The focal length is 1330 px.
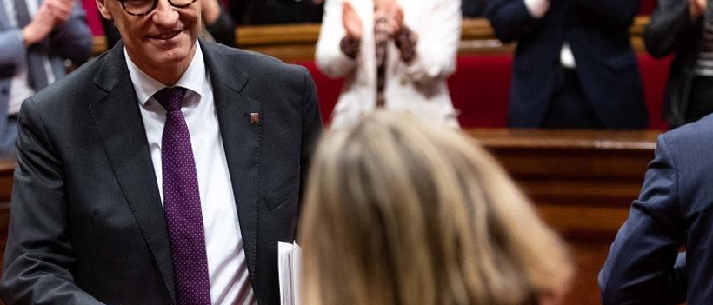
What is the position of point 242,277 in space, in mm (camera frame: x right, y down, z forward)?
(-189, 207, 2202)

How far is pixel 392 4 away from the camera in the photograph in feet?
14.3

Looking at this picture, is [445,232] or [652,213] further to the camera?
[652,213]

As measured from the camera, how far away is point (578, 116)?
450 centimetres

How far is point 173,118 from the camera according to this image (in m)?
2.23

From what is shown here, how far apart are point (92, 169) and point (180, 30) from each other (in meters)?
0.27

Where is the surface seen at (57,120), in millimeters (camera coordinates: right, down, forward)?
(-488, -53, 2183)

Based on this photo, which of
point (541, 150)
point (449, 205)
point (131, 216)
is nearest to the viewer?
point (449, 205)

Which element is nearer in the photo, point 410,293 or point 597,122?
point 410,293

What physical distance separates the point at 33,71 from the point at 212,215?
7.79 feet

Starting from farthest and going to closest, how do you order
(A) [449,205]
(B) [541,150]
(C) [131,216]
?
1. (B) [541,150]
2. (C) [131,216]
3. (A) [449,205]

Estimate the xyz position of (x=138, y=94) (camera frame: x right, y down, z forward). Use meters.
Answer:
(-0.37, -0.10, 2.25)

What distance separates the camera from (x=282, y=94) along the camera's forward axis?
229 cm

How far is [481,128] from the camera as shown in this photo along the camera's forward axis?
5042 millimetres

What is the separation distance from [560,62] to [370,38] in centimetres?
65

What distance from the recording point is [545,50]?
4454 millimetres

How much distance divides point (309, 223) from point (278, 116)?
3.35 feet

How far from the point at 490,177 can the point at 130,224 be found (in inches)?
40.4

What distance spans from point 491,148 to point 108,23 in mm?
1448

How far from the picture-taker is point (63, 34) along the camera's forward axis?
4460 mm

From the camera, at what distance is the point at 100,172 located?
2.18 meters

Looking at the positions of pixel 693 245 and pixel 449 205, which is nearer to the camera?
pixel 449 205

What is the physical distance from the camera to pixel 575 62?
4.44m
